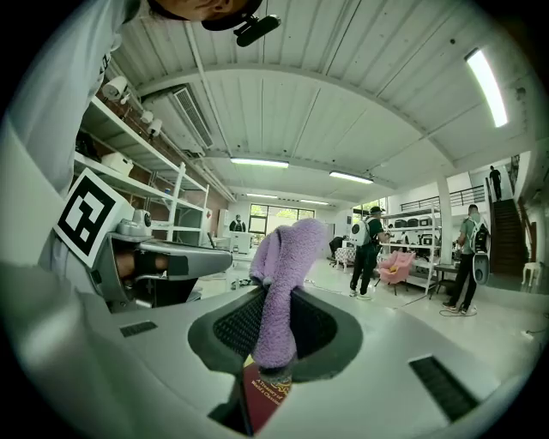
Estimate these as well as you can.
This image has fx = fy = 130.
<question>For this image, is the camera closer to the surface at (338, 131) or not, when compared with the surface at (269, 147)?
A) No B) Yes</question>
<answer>B</answer>
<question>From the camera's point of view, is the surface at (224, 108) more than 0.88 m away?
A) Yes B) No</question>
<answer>A</answer>
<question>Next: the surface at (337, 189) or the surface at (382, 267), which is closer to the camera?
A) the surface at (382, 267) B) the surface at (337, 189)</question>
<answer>A</answer>
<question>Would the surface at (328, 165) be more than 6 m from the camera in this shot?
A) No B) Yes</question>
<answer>A</answer>
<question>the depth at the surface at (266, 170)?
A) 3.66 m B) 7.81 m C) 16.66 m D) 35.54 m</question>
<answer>A</answer>
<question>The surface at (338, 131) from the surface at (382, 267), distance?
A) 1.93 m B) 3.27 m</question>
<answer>B</answer>
